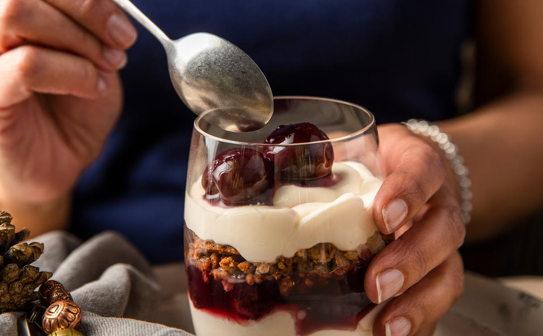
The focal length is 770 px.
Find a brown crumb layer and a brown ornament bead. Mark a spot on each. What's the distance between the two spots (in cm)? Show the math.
Brown crumb layer: pixel (282, 267), depth ~ 28.4 cm
Brown ornament bead: pixel (61, 317), depth ~ 28.5 cm
Difference across the image ~ 8.4 cm
Depth difference = 28.5 - 28.4 = 0.1 cm
Straight-line distance = sqrt(difference across the image**2 + depth difference**2) = sqrt(8.4**2 + 0.1**2) = 8.4 cm
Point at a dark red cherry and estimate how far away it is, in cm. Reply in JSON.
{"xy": [238, 177], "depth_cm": 28.6}
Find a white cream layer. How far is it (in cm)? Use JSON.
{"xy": [292, 217], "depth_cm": 28.0}
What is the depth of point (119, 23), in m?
0.376
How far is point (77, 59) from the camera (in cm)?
37.8
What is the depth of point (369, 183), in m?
0.307
